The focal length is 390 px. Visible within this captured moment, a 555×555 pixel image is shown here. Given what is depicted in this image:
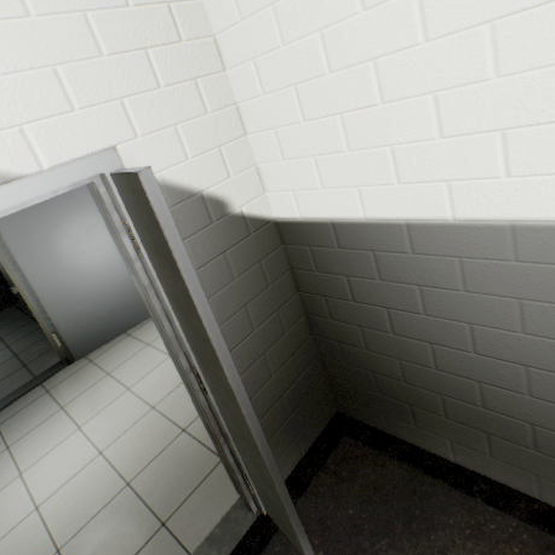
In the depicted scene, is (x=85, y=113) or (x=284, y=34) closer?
(x=85, y=113)

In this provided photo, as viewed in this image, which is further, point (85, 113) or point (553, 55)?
point (85, 113)

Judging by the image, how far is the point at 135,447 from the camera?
3.19 meters

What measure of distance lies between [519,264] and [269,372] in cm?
143

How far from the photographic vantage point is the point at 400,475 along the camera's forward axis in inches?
93.4

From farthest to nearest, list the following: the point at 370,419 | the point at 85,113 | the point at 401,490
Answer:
the point at 370,419, the point at 401,490, the point at 85,113

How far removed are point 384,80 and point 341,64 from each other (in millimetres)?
198

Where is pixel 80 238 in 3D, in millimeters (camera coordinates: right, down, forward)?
(-2236, -465, 4331)

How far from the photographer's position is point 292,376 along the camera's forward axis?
251cm

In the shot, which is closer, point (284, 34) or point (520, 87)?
point (520, 87)

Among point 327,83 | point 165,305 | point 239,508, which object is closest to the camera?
point 327,83

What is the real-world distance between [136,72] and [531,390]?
216 cm

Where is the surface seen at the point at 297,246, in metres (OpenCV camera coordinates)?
(0.11, -0.19, 2.23)

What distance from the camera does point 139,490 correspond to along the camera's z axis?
283 centimetres

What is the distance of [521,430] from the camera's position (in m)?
1.90

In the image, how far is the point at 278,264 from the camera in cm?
230

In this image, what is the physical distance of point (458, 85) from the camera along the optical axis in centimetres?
125

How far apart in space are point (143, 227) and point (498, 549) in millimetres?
2141

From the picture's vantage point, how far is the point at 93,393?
4.01 m

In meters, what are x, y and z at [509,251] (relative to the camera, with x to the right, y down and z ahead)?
(0.87, -0.11, 1.46)

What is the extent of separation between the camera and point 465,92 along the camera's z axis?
1.25m

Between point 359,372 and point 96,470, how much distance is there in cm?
216

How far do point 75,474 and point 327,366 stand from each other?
214 centimetres
